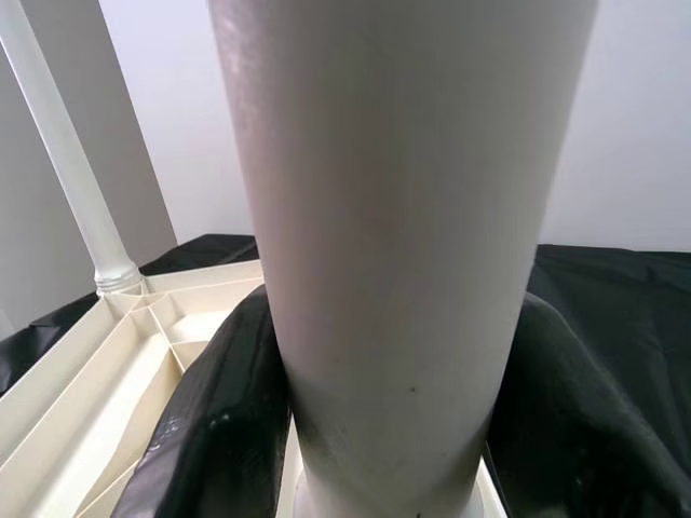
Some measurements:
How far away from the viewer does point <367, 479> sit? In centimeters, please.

Estimated at 6.6cm.

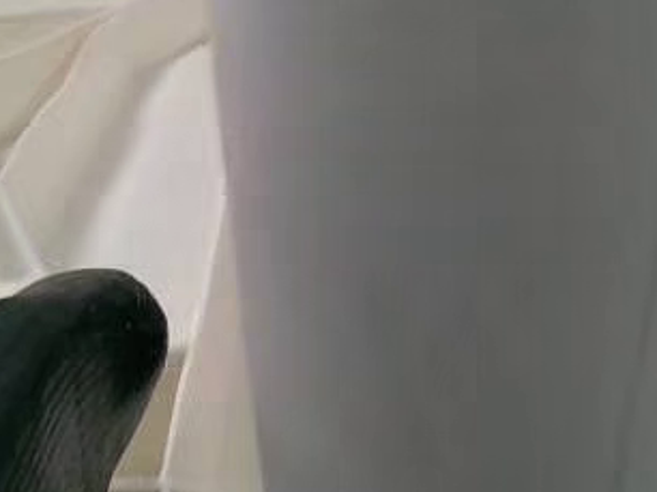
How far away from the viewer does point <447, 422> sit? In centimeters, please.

Estimated at 5.9cm.

